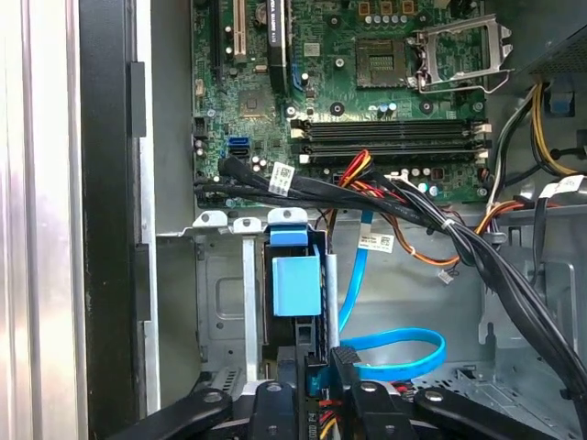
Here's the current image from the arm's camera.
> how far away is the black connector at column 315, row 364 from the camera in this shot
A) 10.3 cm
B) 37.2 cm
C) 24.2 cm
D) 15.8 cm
D
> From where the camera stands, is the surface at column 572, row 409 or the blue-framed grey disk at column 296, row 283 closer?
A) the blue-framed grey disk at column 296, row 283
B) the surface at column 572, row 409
A
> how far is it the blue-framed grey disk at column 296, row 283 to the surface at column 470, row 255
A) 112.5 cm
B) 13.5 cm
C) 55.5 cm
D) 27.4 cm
B
